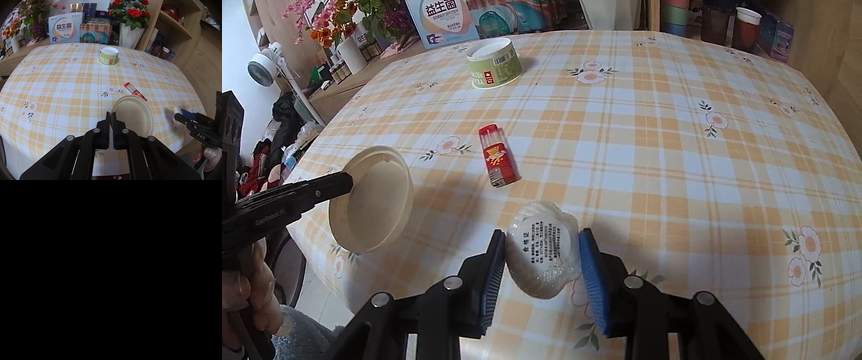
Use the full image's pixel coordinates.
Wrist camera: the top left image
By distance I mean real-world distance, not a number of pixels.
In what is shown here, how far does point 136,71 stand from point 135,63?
0.076 meters

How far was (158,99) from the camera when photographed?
0.264 meters

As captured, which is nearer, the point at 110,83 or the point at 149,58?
the point at 110,83

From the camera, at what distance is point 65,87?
0.728 feet

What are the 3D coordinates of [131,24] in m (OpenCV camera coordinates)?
(0.112, -0.359, 0.338)

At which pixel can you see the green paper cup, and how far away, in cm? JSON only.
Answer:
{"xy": [108, 56], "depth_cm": 29.8}

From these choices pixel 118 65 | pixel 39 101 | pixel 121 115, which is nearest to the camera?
pixel 121 115

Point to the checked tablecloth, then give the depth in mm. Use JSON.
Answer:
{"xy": [62, 83], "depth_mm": 230}

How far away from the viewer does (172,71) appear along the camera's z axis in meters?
0.455

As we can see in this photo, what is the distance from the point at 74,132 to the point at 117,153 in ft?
0.335

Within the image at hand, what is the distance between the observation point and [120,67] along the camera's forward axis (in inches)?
13.11

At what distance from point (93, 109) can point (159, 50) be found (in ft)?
2.313

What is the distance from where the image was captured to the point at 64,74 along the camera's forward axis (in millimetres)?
254

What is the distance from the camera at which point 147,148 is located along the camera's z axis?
55 mm

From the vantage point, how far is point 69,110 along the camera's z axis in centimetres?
18.5

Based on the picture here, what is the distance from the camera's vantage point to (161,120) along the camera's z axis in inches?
8.35

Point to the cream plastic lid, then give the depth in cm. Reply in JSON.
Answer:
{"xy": [134, 115], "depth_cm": 14.6}

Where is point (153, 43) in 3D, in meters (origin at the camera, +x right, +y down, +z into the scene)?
(0.456, -0.507, 0.705)

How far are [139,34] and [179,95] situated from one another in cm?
44.2

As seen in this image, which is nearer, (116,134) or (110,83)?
(116,134)
